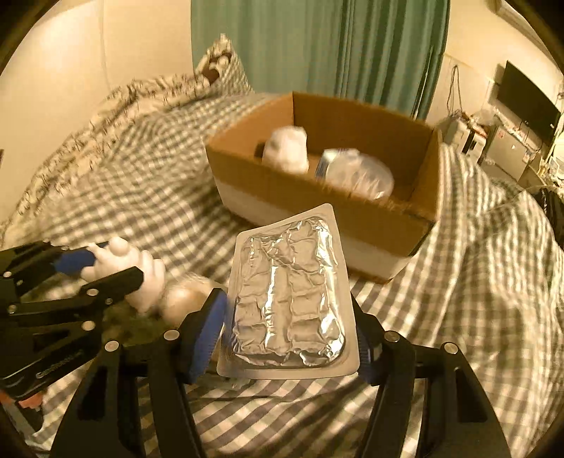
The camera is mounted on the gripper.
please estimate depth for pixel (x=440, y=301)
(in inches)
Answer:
6.5 inches.
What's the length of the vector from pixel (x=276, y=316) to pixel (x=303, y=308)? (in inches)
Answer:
0.5 inches.
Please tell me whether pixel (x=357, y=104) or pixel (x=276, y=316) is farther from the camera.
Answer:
Pixel (x=357, y=104).
